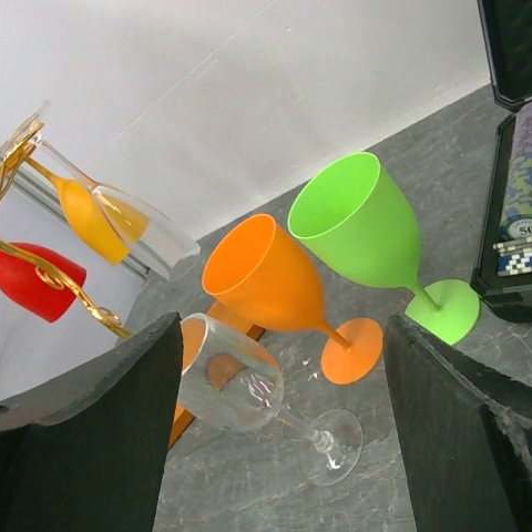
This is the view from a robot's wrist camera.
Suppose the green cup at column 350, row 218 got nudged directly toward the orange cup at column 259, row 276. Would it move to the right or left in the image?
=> left
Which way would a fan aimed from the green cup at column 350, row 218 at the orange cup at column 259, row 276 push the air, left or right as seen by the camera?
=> left
